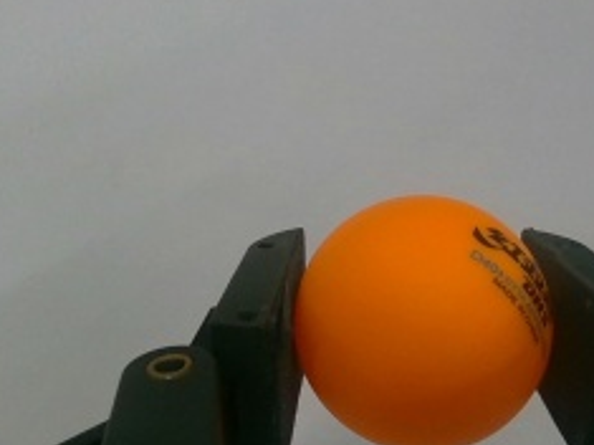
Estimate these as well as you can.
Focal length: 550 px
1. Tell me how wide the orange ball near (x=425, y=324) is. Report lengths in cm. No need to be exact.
4
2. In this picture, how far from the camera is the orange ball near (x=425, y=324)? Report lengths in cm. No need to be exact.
8
